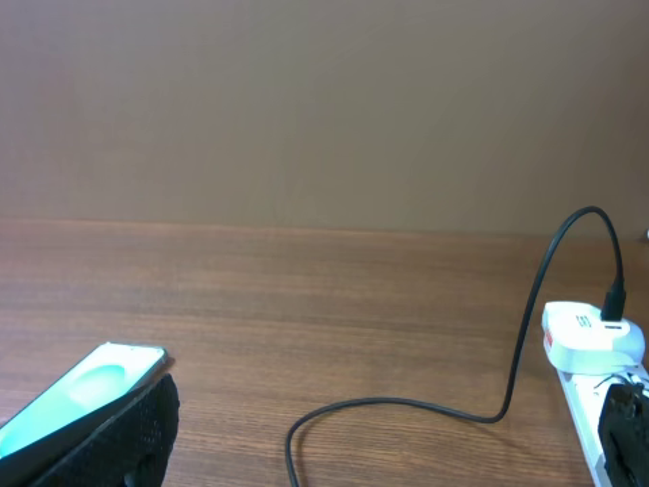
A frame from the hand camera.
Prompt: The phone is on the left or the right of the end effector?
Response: left

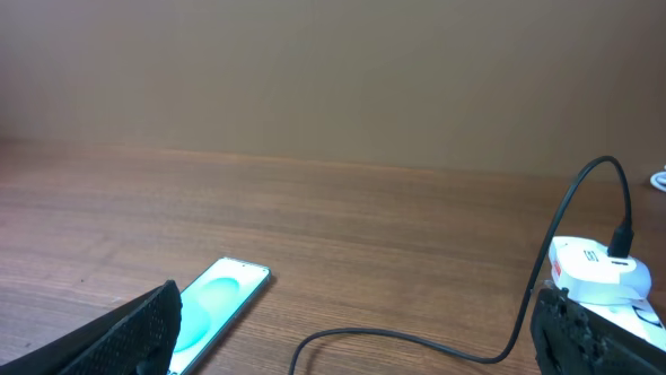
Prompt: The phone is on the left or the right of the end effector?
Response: left

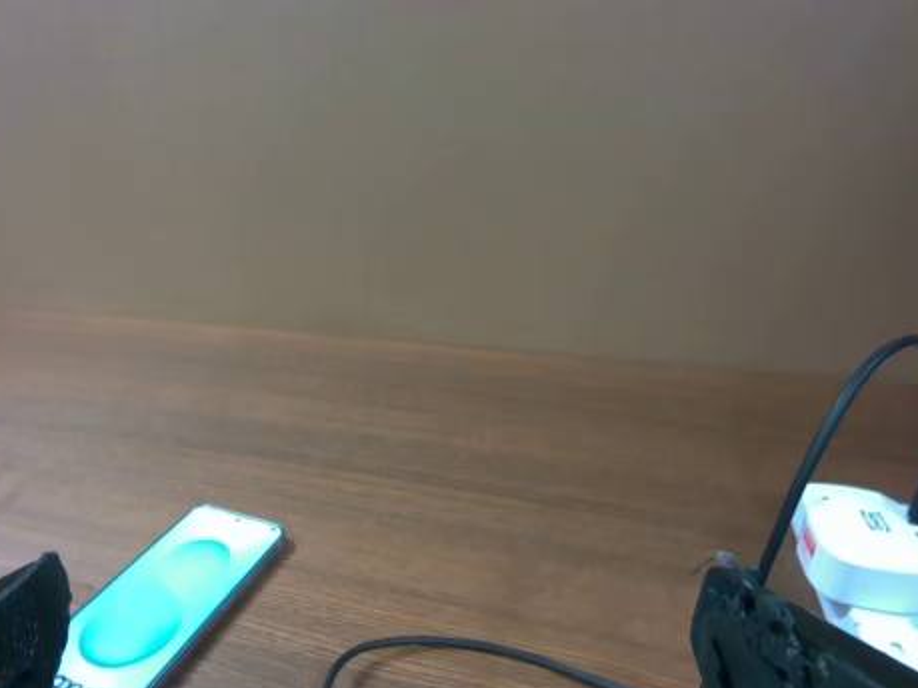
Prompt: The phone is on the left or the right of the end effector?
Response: left

